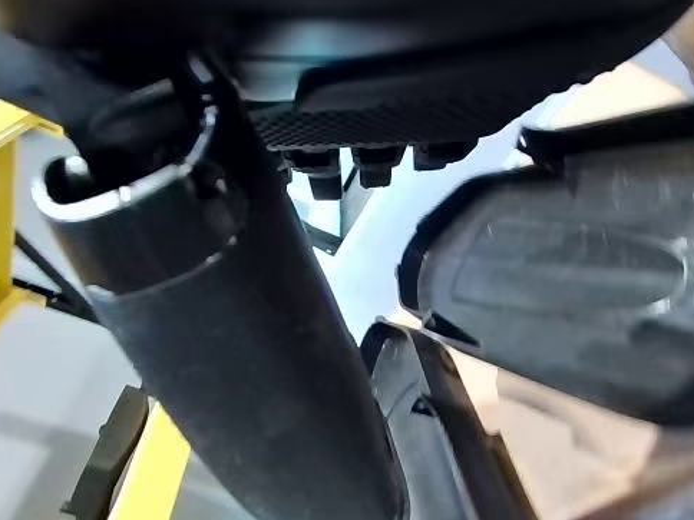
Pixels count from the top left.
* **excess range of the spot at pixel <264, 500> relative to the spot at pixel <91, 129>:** 24 millimetres
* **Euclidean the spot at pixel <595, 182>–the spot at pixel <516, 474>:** 172 millimetres
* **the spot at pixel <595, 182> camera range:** 245 millimetres
